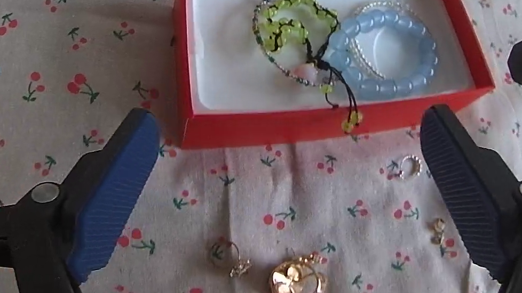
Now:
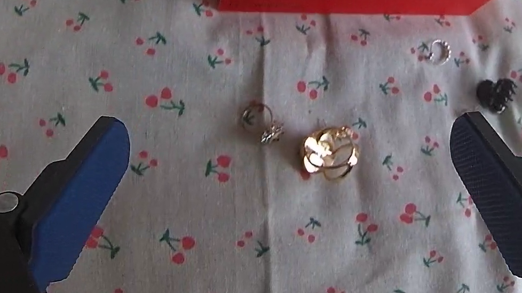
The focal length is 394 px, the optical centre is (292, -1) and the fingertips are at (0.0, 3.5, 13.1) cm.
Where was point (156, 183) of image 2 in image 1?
out of view
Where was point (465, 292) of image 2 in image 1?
out of view
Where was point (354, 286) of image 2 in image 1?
out of view
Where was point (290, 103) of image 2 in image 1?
[257, 236]
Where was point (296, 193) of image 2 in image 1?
out of view
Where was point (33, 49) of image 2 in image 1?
[7, 190]
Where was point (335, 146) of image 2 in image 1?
[303, 275]
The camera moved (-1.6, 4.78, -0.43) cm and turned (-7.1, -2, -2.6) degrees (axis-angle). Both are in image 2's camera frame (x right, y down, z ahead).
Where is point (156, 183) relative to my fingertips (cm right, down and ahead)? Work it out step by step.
In image 1: out of view, so can't triangulate
Depth by eye ≈ 15.9 cm
Right of the camera ≈ -6.3 cm
Down from the camera ≈ 8.5 cm
From the fingertips = (right, down, depth) − fingertips = (-6.3, 8.5, 15.9) − (0.0, 3.5, 13.1) = (-6.3, 5.0, 2.8) cm
If I closed now, would that point be between the fingertips? no
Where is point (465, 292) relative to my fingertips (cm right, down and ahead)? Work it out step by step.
In image 1: out of view, so can't triangulate
Depth by eye ≈ 15.7 cm
Right of the camera ≈ 9.6 cm
Down from the camera ≈ 16.3 cm
From the fingertips = (right, down, depth) − fingertips = (9.6, 16.3, 15.7) − (0.0, 3.5, 13.1) = (9.6, 12.8, 2.6) cm
If I closed now, would that point be between the fingertips? no
